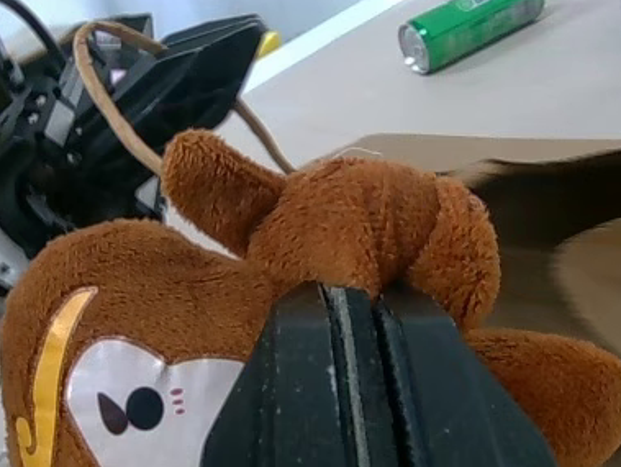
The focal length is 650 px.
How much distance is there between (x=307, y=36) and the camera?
87.4cm

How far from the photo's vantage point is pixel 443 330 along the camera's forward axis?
79mm

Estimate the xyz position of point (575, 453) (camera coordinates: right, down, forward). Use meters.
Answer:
(0.041, 0.034, 0.100)

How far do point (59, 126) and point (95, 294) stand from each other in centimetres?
11.1

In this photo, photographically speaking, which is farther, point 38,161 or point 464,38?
point 464,38

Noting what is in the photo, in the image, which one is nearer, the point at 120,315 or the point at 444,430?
the point at 444,430

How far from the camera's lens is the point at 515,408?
0.067 m

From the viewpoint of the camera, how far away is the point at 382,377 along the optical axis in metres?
0.069

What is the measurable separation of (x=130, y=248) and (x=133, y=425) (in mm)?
30

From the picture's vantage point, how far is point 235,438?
0.065 m

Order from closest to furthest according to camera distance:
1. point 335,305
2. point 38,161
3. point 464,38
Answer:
point 335,305 → point 38,161 → point 464,38

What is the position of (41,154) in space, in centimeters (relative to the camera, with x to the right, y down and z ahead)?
(-8.6, -2.5, 20.3)

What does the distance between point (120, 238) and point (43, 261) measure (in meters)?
0.016

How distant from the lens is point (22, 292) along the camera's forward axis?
0.379 feet

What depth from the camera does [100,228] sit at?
11.6 centimetres

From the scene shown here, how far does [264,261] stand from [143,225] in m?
0.024

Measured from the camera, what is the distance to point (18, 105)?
0.206 m

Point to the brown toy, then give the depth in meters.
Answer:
(179, 384), 0.108 meters
